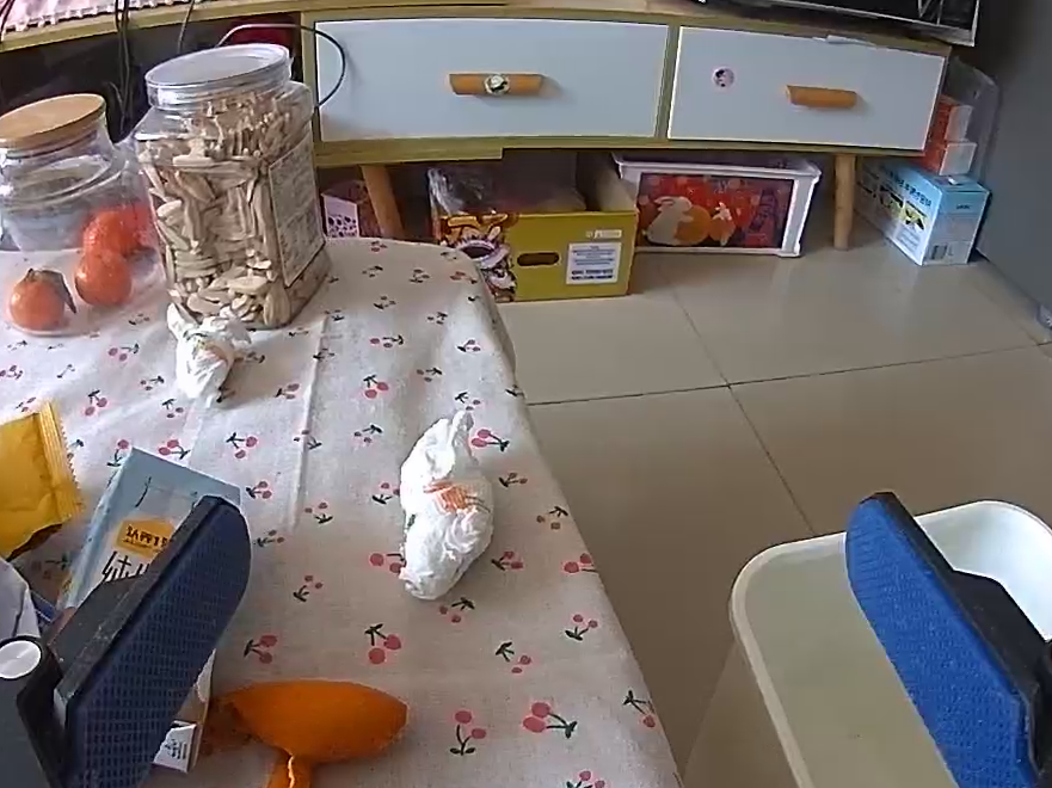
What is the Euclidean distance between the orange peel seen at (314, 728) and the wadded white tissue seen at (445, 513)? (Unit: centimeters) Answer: ~10.3 cm
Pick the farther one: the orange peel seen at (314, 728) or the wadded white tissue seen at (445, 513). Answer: The wadded white tissue, by depth.
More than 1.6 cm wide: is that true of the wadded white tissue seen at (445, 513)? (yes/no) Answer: yes
